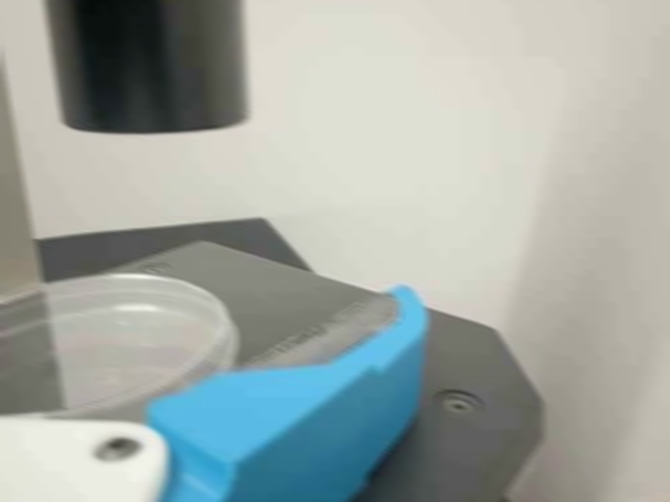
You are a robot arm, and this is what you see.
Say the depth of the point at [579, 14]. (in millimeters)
About 334mm
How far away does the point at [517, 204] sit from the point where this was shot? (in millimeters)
About 377mm
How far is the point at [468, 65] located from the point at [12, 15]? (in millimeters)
About 594mm
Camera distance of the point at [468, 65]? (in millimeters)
About 415mm
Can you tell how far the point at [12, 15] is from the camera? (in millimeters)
About 710mm
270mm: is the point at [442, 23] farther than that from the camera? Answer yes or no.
Yes
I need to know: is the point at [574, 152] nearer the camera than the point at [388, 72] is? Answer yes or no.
Yes
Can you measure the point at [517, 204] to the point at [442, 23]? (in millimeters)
About 152mm
